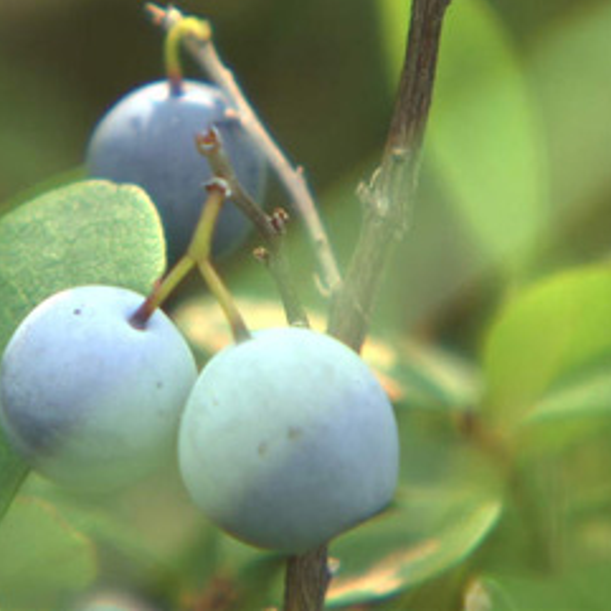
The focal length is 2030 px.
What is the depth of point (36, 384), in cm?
8.8
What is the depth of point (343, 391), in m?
0.08
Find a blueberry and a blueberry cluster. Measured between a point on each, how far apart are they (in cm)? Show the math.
Blueberry: at (287, 439), depth: about 8.3 cm
Blueberry cluster: at (150, 391), depth: about 8.7 cm
Difference across the image: about 0.6 cm
Depth difference = 8.7 - 8.3 = 0.4 cm
Distance = sqrt(difference across the image^2 + depth difference^2) = sqrt(0.6^2 + 0.4^2) = 0.7 cm
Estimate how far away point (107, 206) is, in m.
0.10
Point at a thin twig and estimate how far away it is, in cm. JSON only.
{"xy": [262, 143], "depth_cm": 10.6}
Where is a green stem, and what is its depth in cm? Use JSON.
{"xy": [193, 259], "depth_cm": 8.9}
